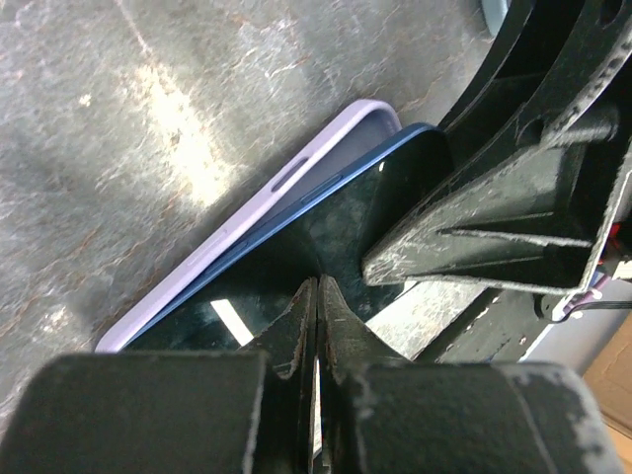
Question: Please tell me the depth of point column 607, row 329 as seen from the camera. Answer in centimeters. A rough figure will do.
Answer: 58 cm

Question: What's the distance between point column 557, row 288 and point column 98, row 138? Answer in centimeters. A rough figure will do.
Answer: 16 cm

Question: Which one is farther, camera-wise: point column 267, row 254 or point column 98, row 138?
Answer: point column 267, row 254

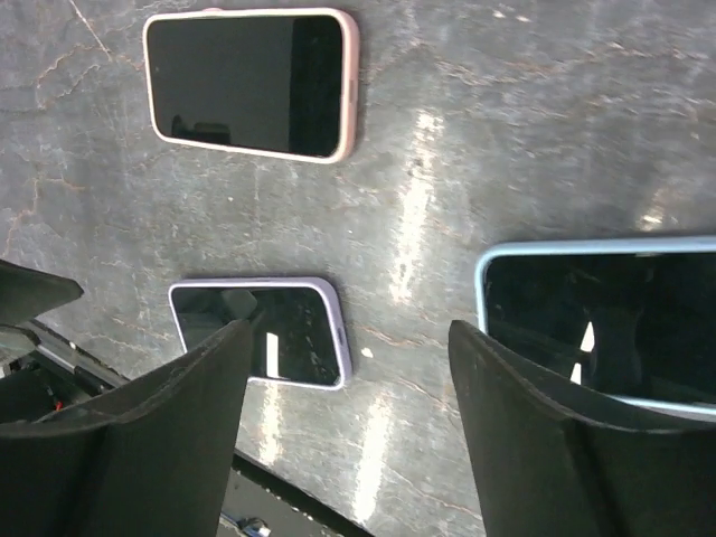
Question: Please tell me the depth of point column 570, row 224 as seen from the camera. Answer in centimeters. A rough figure will do.
Answer: 20 cm

Question: What's the distance between point column 570, row 224 and point column 162, row 374? Answer in centimeters. A rough figure will do.
Answer: 18 cm

Question: Which one is farther, camera-wise: point column 354, row 229 or point column 132, row 72?
Answer: point column 132, row 72

